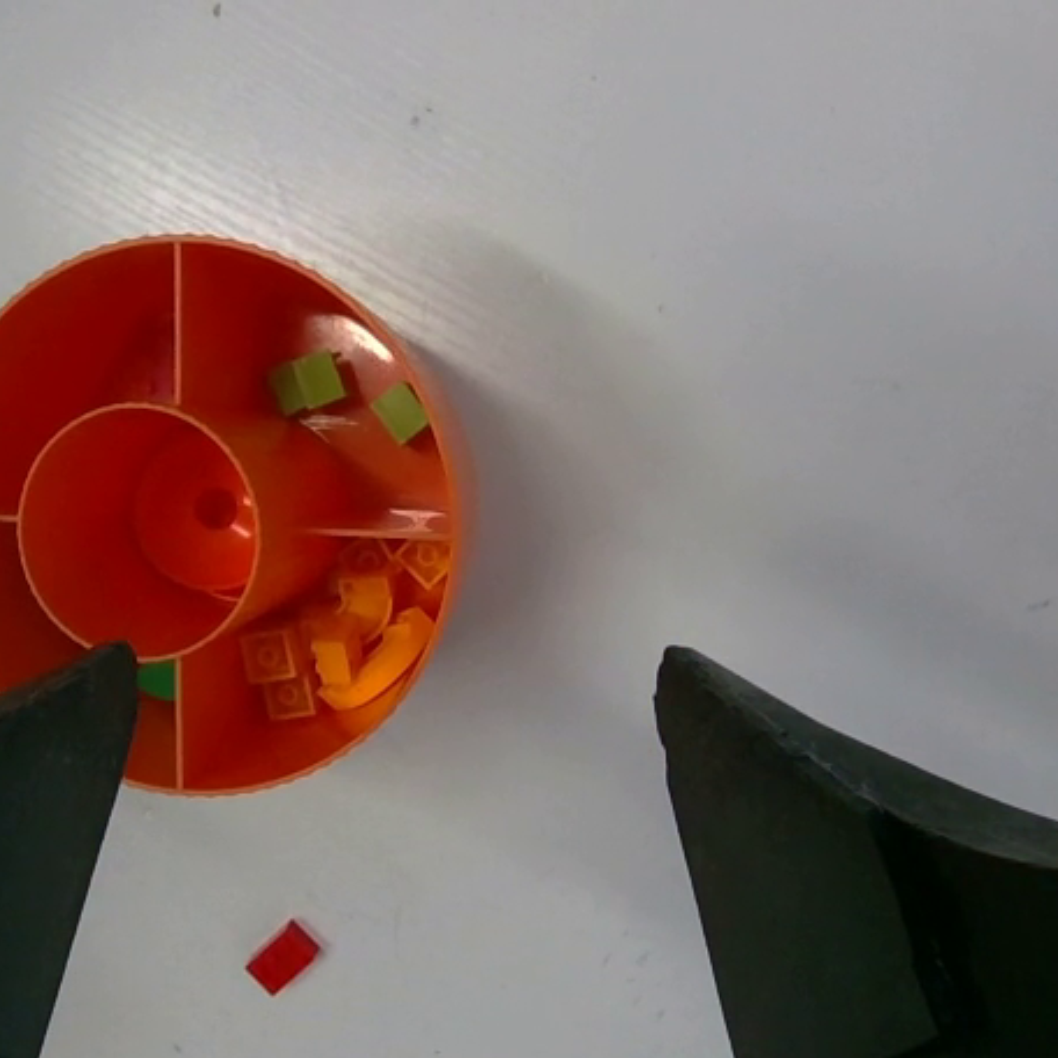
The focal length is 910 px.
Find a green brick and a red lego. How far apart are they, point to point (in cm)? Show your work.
Green brick: at (397, 407), depth: about 27.9 cm
Red lego: at (291, 952), depth: about 34.6 cm
Gap across the image: about 20.1 cm
Depth gap = 34.6 - 27.9 = 6.7 cm
Total distance = sqrt(gap across the image^2 + depth gap^2) = sqrt(20.1^2 + 6.7^2) = 21.2 cm
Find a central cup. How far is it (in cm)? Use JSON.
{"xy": [161, 532], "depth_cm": 27.6}
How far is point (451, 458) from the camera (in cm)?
23.6
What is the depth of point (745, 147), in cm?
29.6
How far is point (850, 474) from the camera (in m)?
0.303
